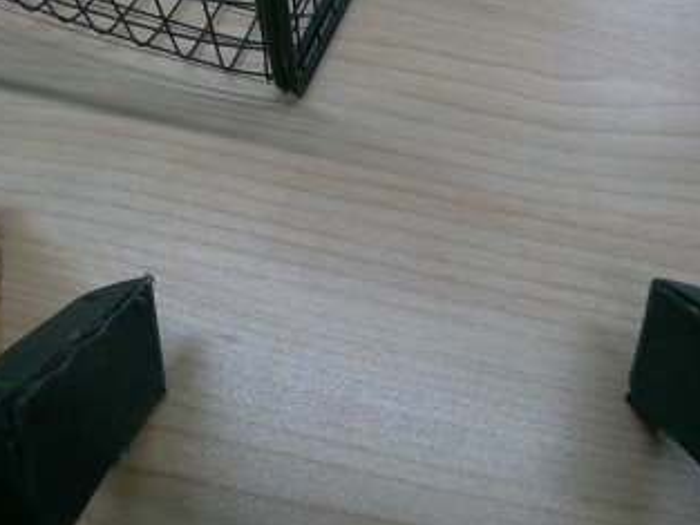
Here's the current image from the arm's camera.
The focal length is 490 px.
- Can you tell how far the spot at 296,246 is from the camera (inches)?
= 4.3
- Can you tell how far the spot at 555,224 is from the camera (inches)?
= 4.4
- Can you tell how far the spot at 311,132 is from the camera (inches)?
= 4.9
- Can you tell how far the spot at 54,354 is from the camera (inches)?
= 2.4
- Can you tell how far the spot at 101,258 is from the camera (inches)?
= 4.3
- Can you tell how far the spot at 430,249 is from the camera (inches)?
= 4.3
